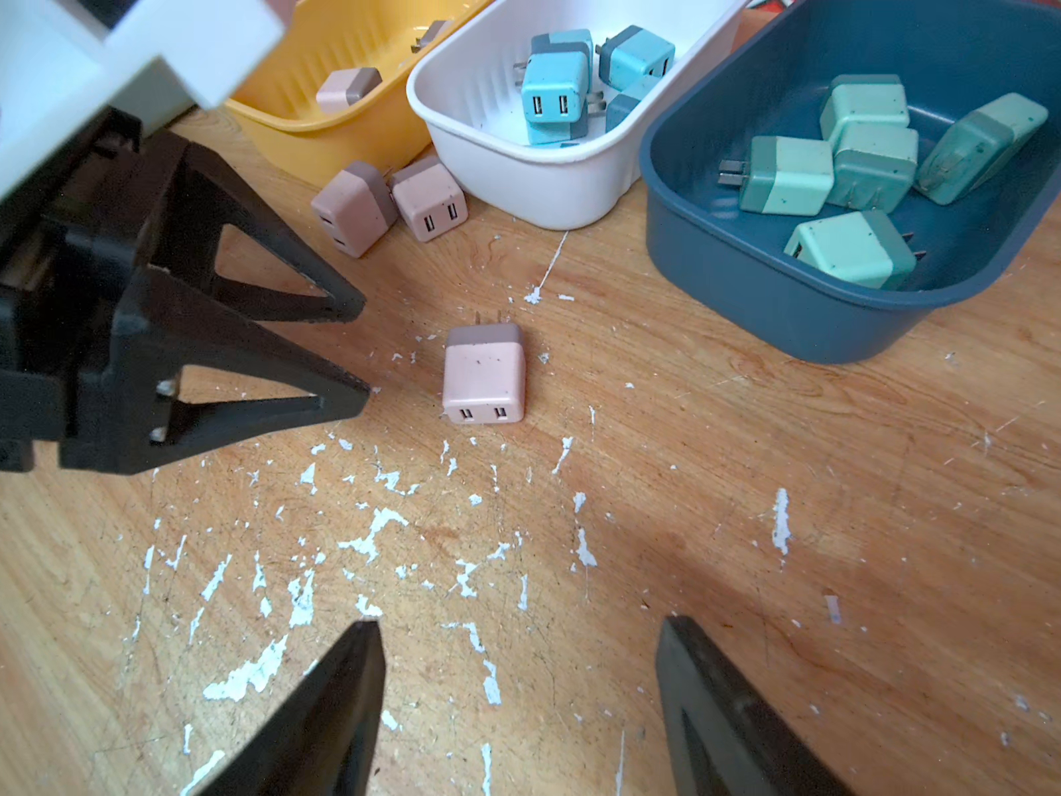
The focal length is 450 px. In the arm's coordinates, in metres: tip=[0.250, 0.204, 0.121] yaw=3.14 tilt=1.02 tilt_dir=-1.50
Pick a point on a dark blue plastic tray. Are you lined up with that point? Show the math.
Dark blue plastic tray: pixel (968, 51)
Going straight down, the gripper lands at: (550, 663)
Error right in the picture ~ 0.270 m
Error up in the picture ~ 0.303 m
Picture right, in the arm's axes = (cos(yaw), sin(yaw)) = (cos(3.14), sin(3.14)) = (-1.000, 0.002)
Picture up, in the arm's axes = (-sin(yaw), cos(yaw)) = (-0.002, -1.000)
Move = error right * picture right + error up * picture up = 0.270 * (-1.000, 0.002) + 0.303 * (-0.002, -1.000) = (-0.271, -0.302) m
Goal = tip + move = (0.250, 0.204) + (-0.271, -0.302) = (-0.021, -0.098) m
Length of the move = sqrt((-0.271)**2 + (-0.302)**2) = 0.406 m
Lined up (within 0.02 m)? 0.406 >= 0.02, so no
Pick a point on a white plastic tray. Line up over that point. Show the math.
White plastic tray: pixel (553, 186)
Going straight down, the gripper lands at: (550, 663)
Error right in the picture ~ 0.011 m
Error up in the picture ~ 0.226 m
Picture right, in the arm's axes = (cos(yaw), sin(yaw)) = (cos(3.14), sin(3.14)) = (-1.000, 0.002)
Picture up, in the arm's axes = (-sin(yaw), cos(yaw)) = (-0.002, -1.000)
Move = error right * picture right + error up * picture up = 0.011 * (-1.000, 0.002) + 0.226 * (-0.002, -1.000) = (-0.011, -0.226) m
Goal = tip + move = (0.250, 0.204) + (-0.011, -0.226) = (0.239, -0.022) m
Length of the move = sqrt((-0.011)**2 + (-0.226)**2) = 0.226 m
Lined up to begin with (within 0.02 m)? 0.226 >= 0.02, so no
